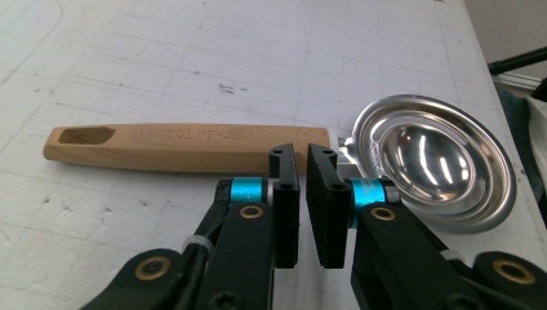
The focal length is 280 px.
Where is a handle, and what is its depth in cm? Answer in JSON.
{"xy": [187, 147], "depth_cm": 11.6}
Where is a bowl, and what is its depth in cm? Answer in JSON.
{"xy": [432, 158], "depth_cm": 14.1}
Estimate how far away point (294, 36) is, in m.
0.188
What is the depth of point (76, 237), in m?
0.105
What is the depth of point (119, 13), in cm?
18.5
